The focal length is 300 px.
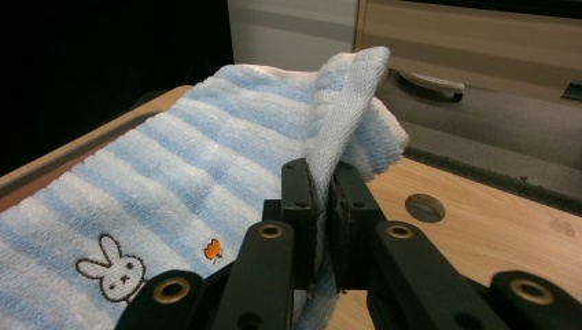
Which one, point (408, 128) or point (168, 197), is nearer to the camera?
point (168, 197)

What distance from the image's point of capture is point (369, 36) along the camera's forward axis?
1.303 meters

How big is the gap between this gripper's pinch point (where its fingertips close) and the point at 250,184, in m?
0.037

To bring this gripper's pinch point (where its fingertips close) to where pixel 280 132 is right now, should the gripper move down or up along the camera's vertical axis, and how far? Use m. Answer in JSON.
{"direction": "up", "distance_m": 0.024}

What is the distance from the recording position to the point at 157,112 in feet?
1.896

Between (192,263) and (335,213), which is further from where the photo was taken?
(192,263)

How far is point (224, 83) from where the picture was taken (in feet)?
0.620

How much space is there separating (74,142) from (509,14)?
1.310m

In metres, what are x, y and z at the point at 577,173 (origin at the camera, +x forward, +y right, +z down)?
(1.231, 1.190, 0.039)

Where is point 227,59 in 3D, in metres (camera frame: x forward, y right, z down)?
(1.552, -0.329, -0.545)

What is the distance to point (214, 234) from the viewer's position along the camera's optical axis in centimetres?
12.2

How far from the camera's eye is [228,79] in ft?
0.626

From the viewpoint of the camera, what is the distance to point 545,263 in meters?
0.319

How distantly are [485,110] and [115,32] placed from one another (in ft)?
5.967

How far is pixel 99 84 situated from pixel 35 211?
1.416m

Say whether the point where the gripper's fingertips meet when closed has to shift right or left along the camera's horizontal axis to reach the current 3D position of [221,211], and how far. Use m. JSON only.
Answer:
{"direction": "left", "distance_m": 0.039}

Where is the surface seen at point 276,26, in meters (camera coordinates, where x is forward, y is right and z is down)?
(1.465, -0.068, -0.678)

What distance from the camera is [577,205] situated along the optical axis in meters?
1.100

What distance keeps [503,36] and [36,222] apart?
1352 mm

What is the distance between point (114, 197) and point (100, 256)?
2.5 cm

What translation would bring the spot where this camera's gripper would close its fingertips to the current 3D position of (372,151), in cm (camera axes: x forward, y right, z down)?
(1.1, 2.5, -1.2)

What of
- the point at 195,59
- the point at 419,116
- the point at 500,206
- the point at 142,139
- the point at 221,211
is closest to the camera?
the point at 221,211

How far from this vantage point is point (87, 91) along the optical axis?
4.134 ft

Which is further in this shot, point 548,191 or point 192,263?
point 548,191

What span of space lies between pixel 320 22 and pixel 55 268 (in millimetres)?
1433

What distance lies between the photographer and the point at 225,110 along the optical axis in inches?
7.00

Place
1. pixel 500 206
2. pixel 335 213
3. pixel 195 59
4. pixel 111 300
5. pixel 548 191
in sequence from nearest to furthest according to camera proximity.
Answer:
pixel 335 213, pixel 111 300, pixel 500 206, pixel 548 191, pixel 195 59
